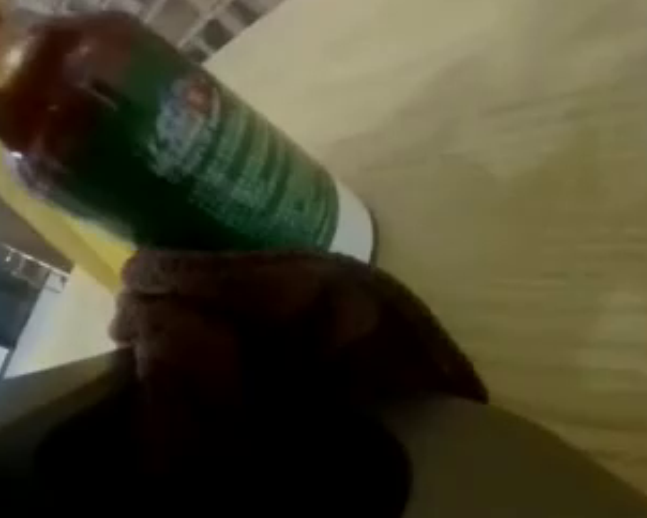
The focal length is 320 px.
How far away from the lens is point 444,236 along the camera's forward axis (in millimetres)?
111

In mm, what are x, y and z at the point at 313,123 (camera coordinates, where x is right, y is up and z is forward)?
(-2, 75, 175)

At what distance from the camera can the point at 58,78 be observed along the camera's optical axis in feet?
0.179

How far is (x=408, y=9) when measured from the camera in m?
0.157

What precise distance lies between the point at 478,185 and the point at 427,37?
0.087 m

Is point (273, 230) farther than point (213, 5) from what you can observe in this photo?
No

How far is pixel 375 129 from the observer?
0.144 m

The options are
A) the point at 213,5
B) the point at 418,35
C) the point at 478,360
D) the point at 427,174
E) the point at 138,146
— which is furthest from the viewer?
the point at 213,5

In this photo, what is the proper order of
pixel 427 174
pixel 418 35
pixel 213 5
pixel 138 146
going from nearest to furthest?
1. pixel 138 146
2. pixel 427 174
3. pixel 418 35
4. pixel 213 5

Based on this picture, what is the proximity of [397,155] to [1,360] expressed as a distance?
5865 millimetres

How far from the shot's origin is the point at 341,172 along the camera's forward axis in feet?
0.489

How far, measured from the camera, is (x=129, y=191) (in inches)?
3.02

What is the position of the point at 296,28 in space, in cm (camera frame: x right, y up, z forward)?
(-1.0, 18.9, 23.3)

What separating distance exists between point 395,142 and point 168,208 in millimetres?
97

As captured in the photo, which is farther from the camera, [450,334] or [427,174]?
[427,174]

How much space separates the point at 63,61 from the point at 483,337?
0.445ft

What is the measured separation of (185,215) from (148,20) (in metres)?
0.412

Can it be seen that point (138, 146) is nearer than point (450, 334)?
Yes

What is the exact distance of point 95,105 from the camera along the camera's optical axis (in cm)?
6.1

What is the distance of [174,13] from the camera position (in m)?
0.299

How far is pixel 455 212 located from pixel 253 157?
68 mm

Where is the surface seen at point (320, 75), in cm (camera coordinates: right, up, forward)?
(0.4, 11.2, 18.8)

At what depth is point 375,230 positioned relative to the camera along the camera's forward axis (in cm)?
12.7
